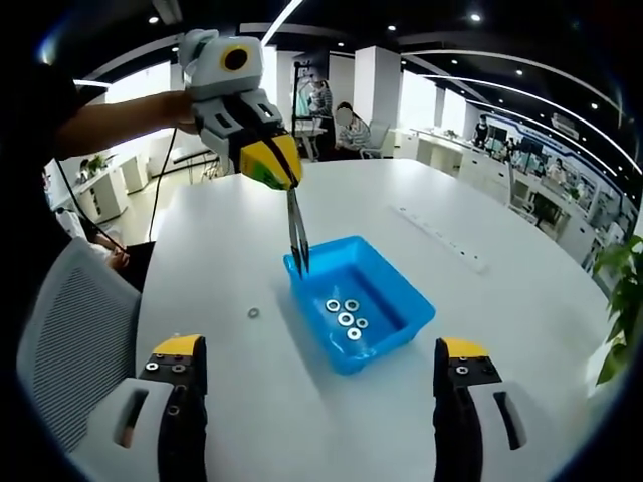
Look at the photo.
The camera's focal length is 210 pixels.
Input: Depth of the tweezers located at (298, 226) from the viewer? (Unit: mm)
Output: Roughly 185 millimeters
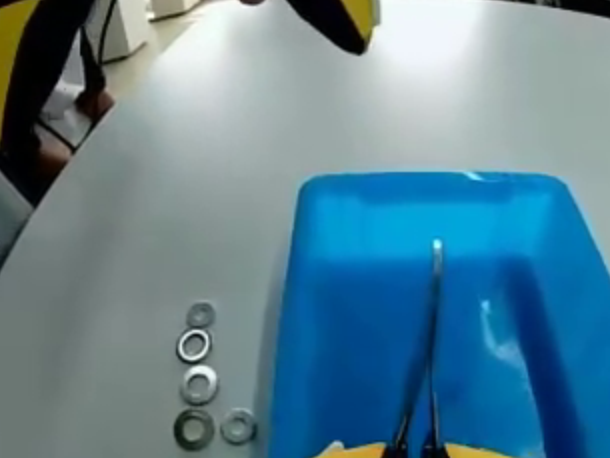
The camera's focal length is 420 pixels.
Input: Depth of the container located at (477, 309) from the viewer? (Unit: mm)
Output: Roughly 184 millimeters
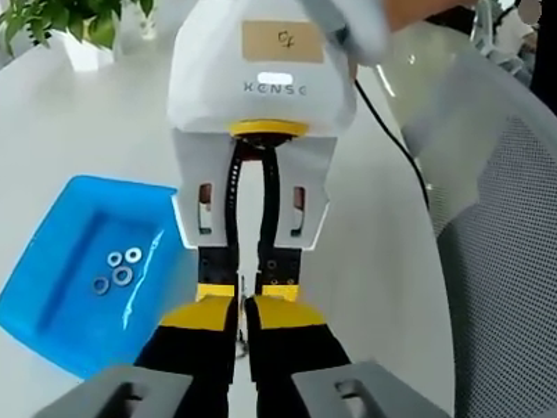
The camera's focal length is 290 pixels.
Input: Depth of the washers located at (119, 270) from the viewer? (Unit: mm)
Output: Roughly 231 millimeters
